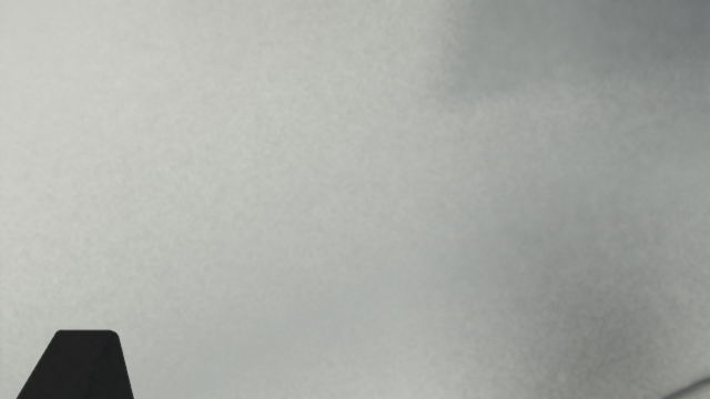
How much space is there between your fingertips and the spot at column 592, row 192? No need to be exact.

9 cm from the fingertips.

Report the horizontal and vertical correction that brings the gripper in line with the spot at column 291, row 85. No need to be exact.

Move 3 cm to the left and 1 cm up to align with the spot at column 291, row 85.

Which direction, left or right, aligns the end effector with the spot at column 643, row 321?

Pretty sure it's right.

